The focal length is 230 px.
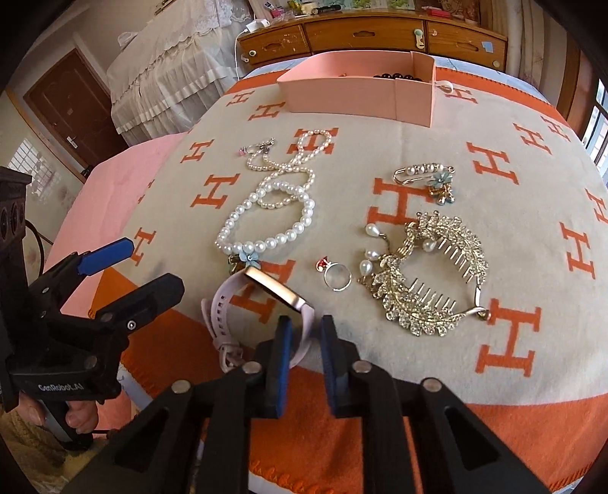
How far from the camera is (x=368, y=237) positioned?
14.6 centimetres

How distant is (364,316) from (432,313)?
0.039m

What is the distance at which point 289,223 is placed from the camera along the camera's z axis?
0.167 meters

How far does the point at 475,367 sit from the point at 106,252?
0.280m

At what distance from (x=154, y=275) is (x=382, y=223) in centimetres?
20.5

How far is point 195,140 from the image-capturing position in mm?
292

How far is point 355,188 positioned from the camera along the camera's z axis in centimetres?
16.5

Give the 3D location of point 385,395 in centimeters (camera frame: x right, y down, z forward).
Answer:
(2.6, 4.2, 6.2)

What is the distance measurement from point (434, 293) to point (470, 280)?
0.026 meters

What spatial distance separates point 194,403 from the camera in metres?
0.062

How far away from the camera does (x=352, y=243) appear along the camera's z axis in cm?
14.7

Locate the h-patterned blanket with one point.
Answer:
(493, 125)

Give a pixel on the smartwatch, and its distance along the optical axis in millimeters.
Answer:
(265, 301), 147 millimeters

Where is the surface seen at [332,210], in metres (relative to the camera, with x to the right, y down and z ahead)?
(0.019, -0.036, 0.162)

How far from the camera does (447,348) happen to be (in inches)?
4.07

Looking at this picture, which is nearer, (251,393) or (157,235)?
(251,393)

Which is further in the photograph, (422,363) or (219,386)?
(422,363)

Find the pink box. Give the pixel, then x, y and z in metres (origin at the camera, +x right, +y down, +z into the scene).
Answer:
(357,93), at (0.052, -0.168, 0.183)

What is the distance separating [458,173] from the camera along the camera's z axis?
0.480 ft
